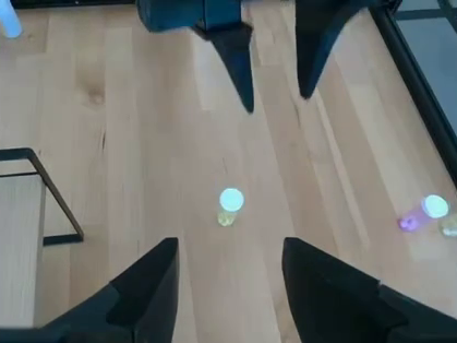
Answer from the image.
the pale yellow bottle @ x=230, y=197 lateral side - right
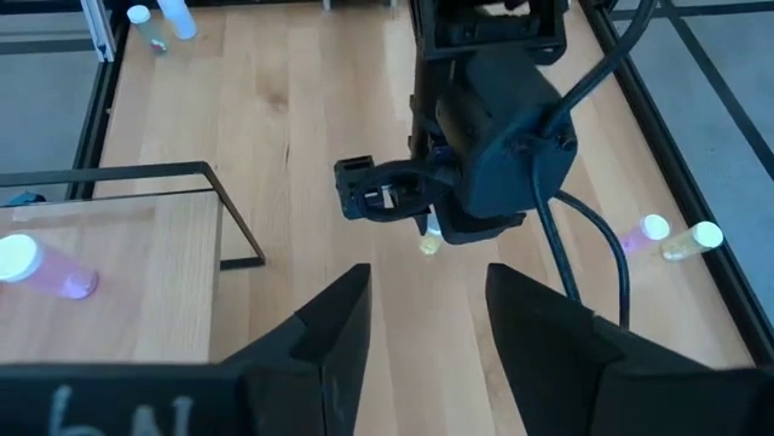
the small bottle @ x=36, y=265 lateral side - left
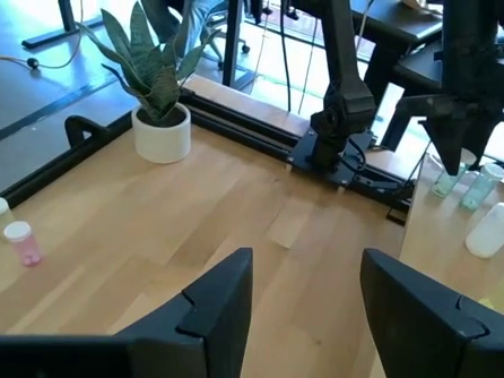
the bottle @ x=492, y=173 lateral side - right
